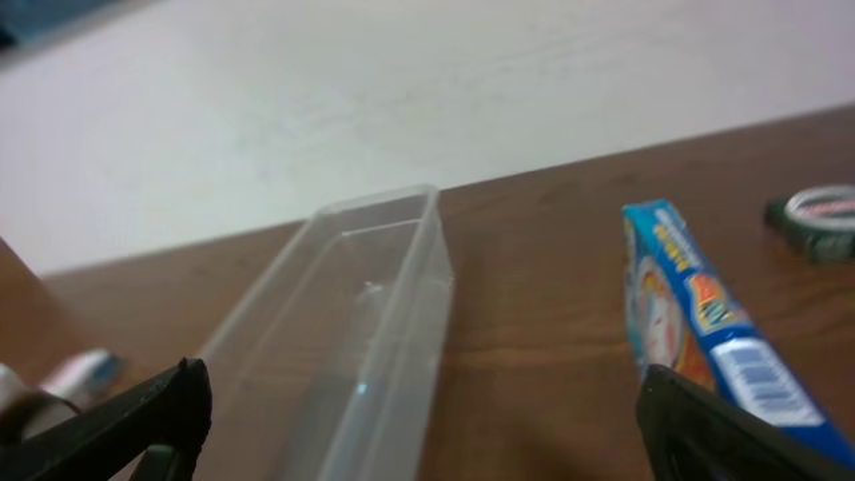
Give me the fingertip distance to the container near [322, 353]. Roughly 31.2 cm.
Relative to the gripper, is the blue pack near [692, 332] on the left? No.
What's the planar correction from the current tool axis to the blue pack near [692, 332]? Right by 11.1 cm and down by 3.8 cm.
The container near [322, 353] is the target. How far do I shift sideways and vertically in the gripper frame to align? Left by 9.2 cm and down by 18.2 cm.
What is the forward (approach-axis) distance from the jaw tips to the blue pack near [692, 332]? Roughly 7.4 cm.
